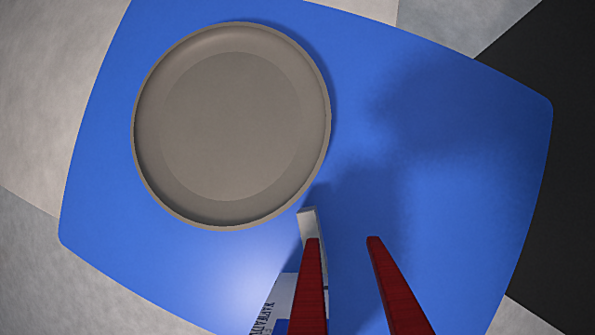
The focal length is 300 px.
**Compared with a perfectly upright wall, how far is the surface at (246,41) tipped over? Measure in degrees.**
67

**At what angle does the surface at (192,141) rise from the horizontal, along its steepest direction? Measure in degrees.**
0

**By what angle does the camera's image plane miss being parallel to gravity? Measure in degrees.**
84

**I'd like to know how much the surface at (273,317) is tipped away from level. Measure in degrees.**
90

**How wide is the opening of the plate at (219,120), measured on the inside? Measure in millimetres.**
202

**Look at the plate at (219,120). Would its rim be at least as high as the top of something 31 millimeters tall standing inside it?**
no

